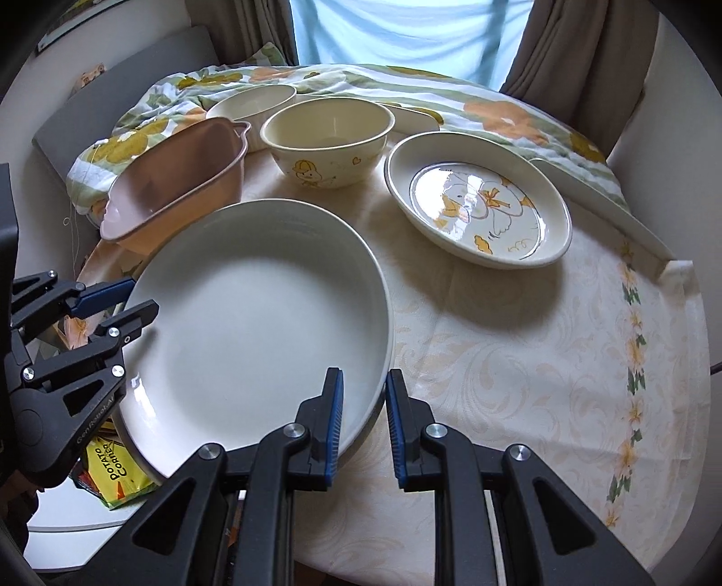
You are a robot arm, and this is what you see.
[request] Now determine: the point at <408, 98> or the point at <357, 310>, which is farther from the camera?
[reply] Probably the point at <408, 98>.
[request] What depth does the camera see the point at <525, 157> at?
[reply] I'd say 570 millimeters.
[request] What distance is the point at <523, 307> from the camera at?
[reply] 179 millimeters or so.
